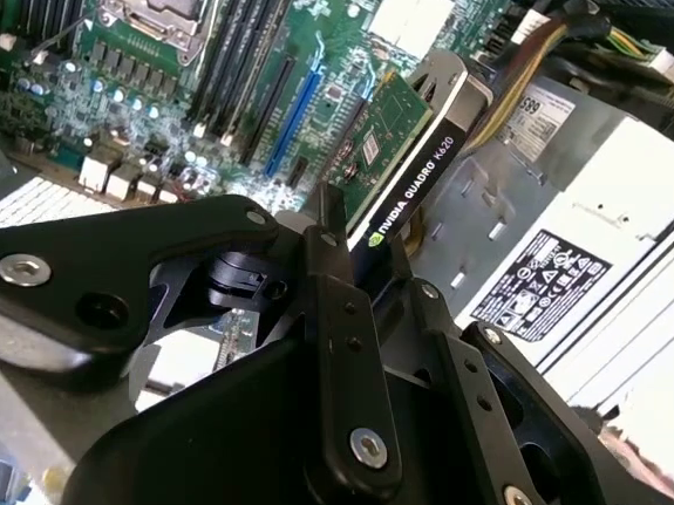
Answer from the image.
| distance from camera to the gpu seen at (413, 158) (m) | 0.123 |
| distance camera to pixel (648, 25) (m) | 0.277 |
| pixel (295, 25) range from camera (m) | 0.315 |
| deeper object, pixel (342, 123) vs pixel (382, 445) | pixel (342, 123) |
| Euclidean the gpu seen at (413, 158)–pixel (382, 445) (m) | 0.079 |
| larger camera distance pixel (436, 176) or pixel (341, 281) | pixel (436, 176) |
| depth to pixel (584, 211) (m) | 0.236 |
